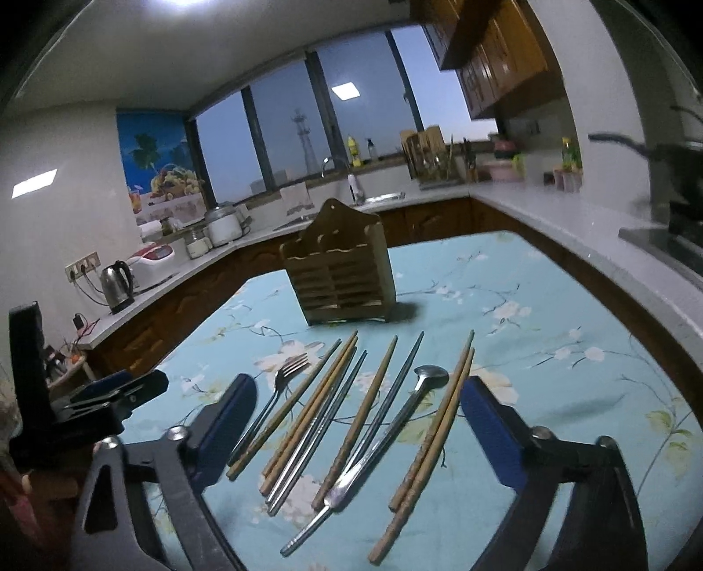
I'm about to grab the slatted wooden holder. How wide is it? Roughly 15.9 centimetres
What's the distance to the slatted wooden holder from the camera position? Roughly 38.8 centimetres
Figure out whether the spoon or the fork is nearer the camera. The spoon
